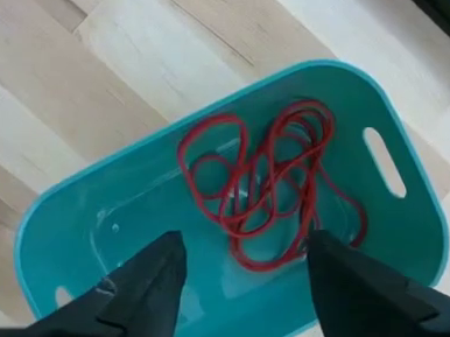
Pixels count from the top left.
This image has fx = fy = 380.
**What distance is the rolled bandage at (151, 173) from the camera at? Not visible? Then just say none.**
none

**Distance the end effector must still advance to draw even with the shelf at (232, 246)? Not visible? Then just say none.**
none

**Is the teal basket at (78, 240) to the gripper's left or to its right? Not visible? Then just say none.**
Left

